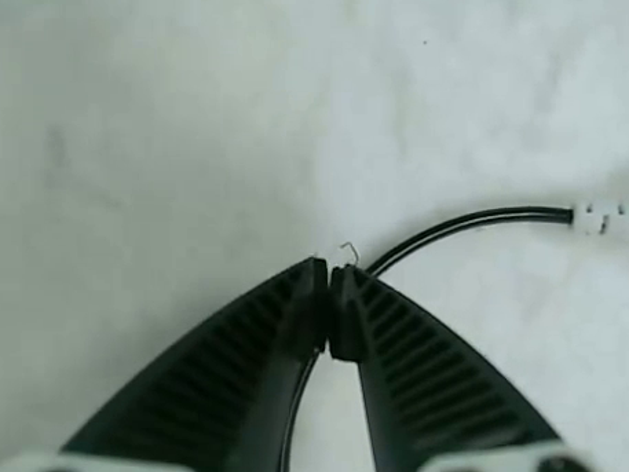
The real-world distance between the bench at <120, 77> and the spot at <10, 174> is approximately 3.4 cm.
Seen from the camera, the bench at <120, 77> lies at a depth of 15.5 cm.
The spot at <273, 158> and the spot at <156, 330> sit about 4.9 cm from each other.
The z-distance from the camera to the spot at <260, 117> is 15.4 cm.
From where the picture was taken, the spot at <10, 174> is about 15.4 cm away.
